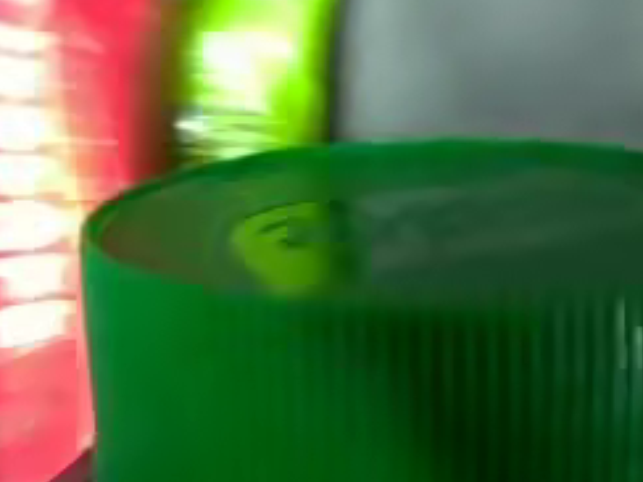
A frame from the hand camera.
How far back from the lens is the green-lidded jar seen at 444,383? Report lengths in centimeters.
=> 5.7
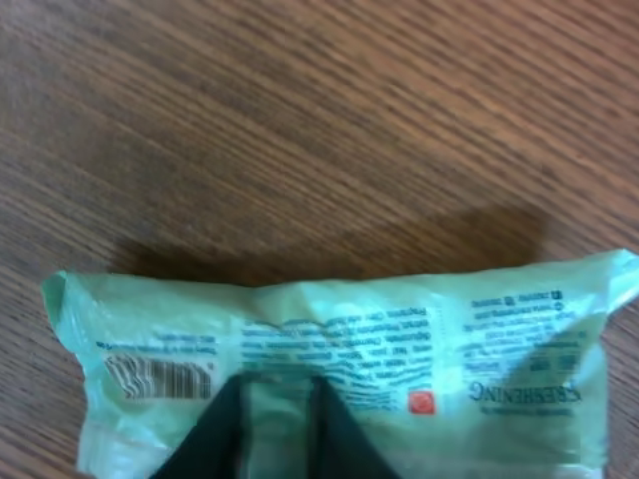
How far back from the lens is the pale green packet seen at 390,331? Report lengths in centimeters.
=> 8.8
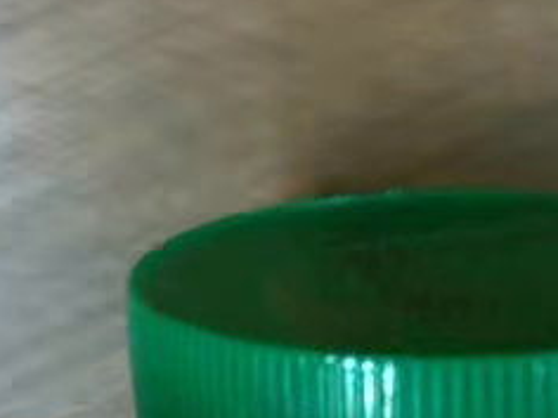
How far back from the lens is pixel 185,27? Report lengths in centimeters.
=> 10.6
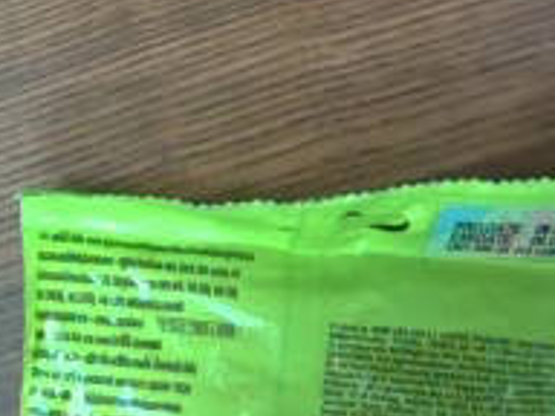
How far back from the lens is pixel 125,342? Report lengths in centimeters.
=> 22.4
